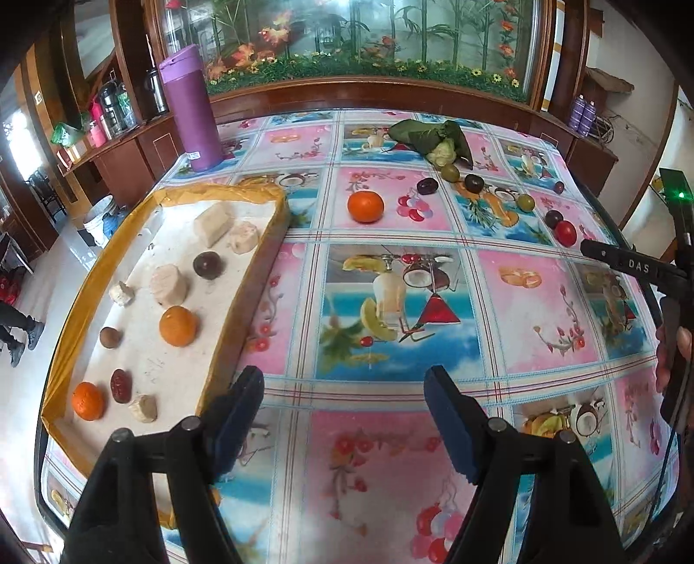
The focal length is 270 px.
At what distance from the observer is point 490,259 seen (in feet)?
0.755

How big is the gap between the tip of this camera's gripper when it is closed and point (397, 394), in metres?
0.060

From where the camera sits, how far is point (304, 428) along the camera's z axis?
0.157 metres

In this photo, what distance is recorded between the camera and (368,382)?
0.173 meters

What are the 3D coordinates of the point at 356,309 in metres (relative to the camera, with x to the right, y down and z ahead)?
(0.010, 0.008, 0.205)

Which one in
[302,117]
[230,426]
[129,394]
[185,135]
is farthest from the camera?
[302,117]

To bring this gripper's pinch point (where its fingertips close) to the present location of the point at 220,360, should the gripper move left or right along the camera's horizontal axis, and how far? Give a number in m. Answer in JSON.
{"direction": "left", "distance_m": 0.075}

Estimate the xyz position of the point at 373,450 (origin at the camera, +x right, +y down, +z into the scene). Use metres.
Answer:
(0.019, 0.095, 0.147)

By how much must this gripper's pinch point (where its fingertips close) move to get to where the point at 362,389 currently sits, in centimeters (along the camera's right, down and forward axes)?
(1.3, 2.6, 4.1)

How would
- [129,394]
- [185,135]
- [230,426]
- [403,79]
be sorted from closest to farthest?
[230,426] → [129,394] → [185,135] → [403,79]

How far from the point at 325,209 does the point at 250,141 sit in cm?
27.1

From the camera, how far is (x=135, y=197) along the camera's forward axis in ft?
3.688

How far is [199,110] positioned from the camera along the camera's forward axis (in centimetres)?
28.2

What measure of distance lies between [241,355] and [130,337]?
12.6 cm

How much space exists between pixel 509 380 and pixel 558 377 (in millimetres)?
54

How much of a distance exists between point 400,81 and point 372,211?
1.042 m

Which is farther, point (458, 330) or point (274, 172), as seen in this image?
point (274, 172)

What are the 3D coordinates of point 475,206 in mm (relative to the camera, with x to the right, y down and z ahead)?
(158, -111, 278)

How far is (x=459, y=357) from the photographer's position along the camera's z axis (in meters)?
0.180

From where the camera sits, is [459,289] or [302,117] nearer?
[459,289]

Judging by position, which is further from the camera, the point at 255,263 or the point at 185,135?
the point at 185,135

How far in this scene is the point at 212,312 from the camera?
0.673 feet

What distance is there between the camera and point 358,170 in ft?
1.051

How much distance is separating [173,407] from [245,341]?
3.14 inches

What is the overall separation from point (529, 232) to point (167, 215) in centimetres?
44.3

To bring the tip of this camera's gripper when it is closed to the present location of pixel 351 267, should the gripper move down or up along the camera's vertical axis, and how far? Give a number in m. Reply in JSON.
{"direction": "up", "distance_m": 0.062}

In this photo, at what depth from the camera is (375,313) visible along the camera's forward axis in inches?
8.00
